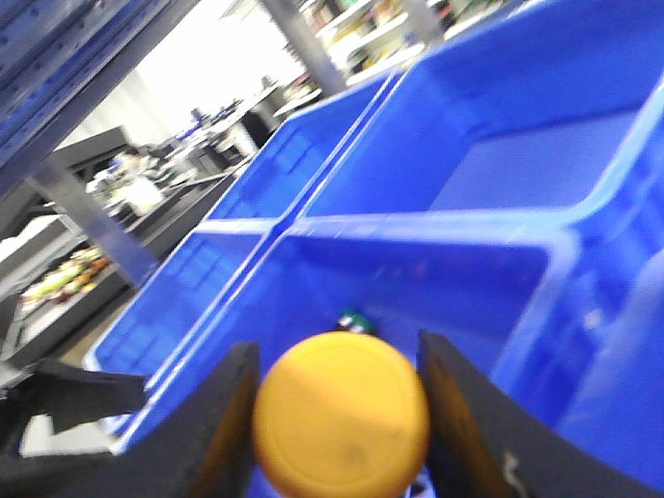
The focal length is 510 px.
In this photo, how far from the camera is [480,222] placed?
390mm

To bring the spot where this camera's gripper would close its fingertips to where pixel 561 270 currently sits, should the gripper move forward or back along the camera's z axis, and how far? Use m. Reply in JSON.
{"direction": "forward", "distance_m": 0.184}

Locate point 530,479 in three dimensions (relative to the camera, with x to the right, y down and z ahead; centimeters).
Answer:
(2.5, 3.0, 6.4)

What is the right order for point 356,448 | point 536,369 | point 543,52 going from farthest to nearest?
point 543,52, point 536,369, point 356,448

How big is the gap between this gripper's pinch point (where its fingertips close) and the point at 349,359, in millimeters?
11

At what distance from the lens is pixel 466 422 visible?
0.270ft

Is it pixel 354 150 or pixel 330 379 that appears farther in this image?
pixel 354 150

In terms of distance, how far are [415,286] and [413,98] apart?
1.040 feet

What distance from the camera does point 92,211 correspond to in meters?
1.001

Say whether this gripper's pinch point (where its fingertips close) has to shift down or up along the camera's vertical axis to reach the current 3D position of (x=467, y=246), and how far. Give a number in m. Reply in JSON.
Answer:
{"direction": "up", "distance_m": 0.025}

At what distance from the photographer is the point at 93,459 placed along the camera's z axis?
0.914ft

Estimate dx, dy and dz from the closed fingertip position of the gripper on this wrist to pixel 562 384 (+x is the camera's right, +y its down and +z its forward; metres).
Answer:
(0.129, 0.051, 0.175)

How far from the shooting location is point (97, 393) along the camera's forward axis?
1.090 feet

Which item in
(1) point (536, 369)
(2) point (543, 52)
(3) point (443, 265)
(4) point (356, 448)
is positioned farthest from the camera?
(2) point (543, 52)

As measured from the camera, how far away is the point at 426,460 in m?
0.108

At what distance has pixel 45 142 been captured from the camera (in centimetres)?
91.0

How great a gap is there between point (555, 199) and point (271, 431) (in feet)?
1.860

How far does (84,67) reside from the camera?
2.880 feet

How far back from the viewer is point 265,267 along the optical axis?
0.636 metres

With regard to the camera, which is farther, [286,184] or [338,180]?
[286,184]

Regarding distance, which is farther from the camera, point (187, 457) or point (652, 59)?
point (652, 59)

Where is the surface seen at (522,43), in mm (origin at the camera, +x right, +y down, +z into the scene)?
(229, -230, 610)

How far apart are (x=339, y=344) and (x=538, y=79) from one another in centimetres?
63.2

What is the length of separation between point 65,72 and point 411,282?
2.209ft

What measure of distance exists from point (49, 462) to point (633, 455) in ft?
0.933

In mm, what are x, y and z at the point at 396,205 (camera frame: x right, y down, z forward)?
(98, -45, 732)

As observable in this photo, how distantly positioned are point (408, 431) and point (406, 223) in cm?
37.6
